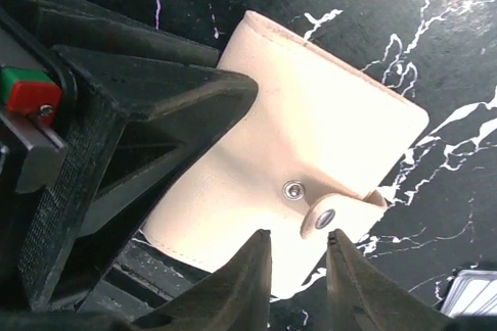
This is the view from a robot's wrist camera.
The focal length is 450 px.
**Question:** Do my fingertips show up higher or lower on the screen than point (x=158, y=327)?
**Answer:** higher

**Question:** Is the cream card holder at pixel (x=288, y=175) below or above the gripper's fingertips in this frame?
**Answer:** above

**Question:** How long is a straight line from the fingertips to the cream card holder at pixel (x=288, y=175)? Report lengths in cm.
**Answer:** 3.2 centimetres

